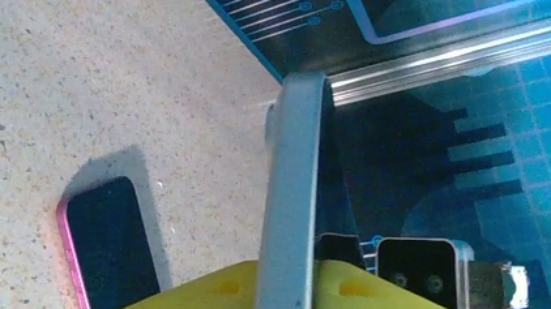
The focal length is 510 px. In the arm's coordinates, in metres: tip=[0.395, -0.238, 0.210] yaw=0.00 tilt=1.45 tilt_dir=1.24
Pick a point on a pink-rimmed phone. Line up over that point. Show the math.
Pink-rimmed phone: pixel (111, 244)
Where the gripper would land: left of the picture
Error right in the picture ≈ 0.155 m
Error up in the picture ≈ 0.119 m
Picture right, in the arm's axes = (cos(yaw), sin(yaw)) = (cos(0.00), sin(0.00)) = (1.000, 0.000)
Picture up, in the arm's axes = (-sin(yaw), cos(yaw)) = (0.000, 1.000)
Move = error right · picture right + error up · picture up = 0.155 · (1.000, 0.000) + 0.119 · (0.000, 1.000) = (0.155, 0.119) m
Target = tip + move = (0.395, -0.238) + (0.155, 0.119) = (0.550, -0.119) m
Distance to move = √(0.155² + 0.119²) = 0.195 m
Lined up to begin with (within 0.02 m)? 0.195 ≥ 0.02, so no
